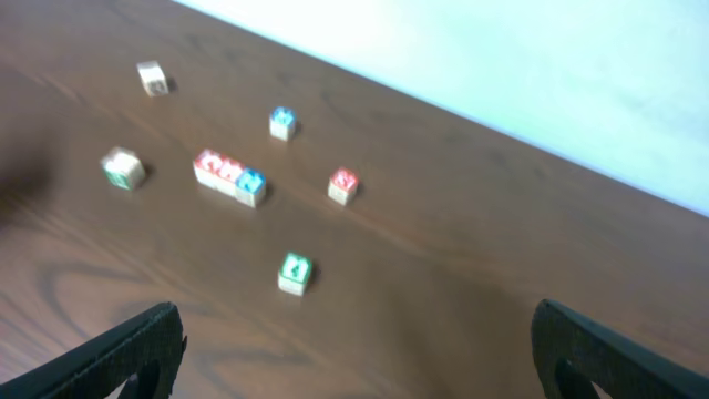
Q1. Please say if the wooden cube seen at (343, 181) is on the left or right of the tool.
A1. From what I can see, left.

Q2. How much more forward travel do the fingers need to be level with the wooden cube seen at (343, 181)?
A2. 39.1 centimeters along the approach axis.

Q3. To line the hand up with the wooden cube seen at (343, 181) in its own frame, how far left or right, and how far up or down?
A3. It's 1.3 centimeters left and 11.5 centimeters down.

